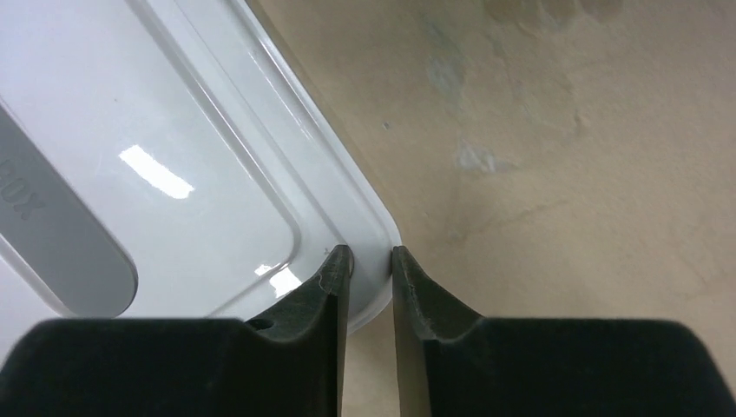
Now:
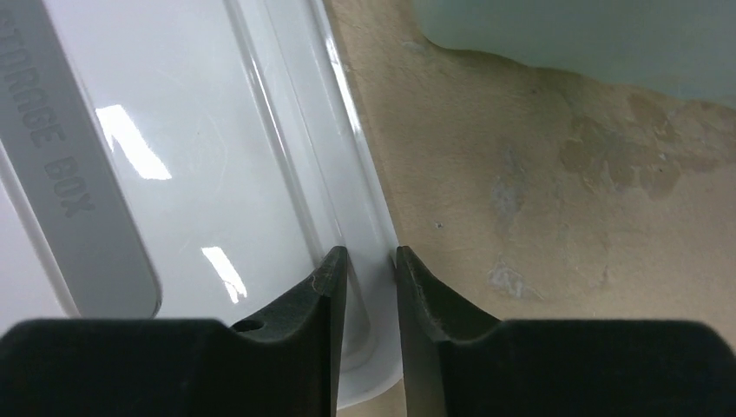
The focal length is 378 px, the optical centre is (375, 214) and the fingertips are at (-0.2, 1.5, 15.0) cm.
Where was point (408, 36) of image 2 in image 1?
out of view
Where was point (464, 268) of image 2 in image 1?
[427, 159]
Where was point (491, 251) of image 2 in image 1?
[449, 133]
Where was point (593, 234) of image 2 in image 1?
[550, 80]
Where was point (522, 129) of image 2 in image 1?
out of view
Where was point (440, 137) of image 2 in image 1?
[356, 36]
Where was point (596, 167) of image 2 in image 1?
[529, 8]
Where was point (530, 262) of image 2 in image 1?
[493, 132]
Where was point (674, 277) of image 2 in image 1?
[653, 97]
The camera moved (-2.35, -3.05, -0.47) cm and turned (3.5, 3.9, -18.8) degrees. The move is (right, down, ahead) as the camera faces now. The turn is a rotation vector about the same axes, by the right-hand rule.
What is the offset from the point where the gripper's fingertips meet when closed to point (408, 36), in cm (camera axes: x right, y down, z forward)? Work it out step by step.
In image 1: out of view, so can't triangulate
Depth by eye ≈ 15.4 cm
Right of the camera = (x - centre x) × depth / focal length = (408 - 375) × 15.4 / 378 = 1.3 cm
Down from the camera = (y - centre y) × depth / focal length = (36 - 214) × 15.4 / 378 = -7.3 cm
Offset = (right, down, depth) - fingertips = (1.3, -7.3, 15.4) - (-0.2, 1.5, 15.0) = (1.5, -8.8, 0.4) cm
Between the fingers? no
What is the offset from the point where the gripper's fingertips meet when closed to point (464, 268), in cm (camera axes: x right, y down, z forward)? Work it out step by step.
In image 1: (427, 159)
Lens distortion: small
With the camera's turn undone = (427, 159) rotated by (-3.5, -3.9, 18.8) degrees = (412, 198)
Disparity in y = 198 - 268 = -70 px
Pixels from centre = 198 - 214 = -16 px
Depth = (focal length × move down - pixels from centre × move ahead) / disparity = (378 × (-3.05) - (-16) × (-0.47)) / (-70) = (-1152.9 - 7.52) / (-70) = -1160.42 / (-70) = 16.6 cm
Right of the camera = (x - centre x) × depth / focal length = (464 - 375) × 16.6 / 378 = 3.9 cm
Down from the camera = (y - centre y) × depth / focal length = (268 - 214) × 16.6 / 378 = 2.4 cm
Offset = (right, down, depth) - fingertips = (3.9, 2.4, 16.6) - (-0.2, 1.5, 15.0) = (4.1, 0.9, 1.6) cm
Between the fingers? maybe
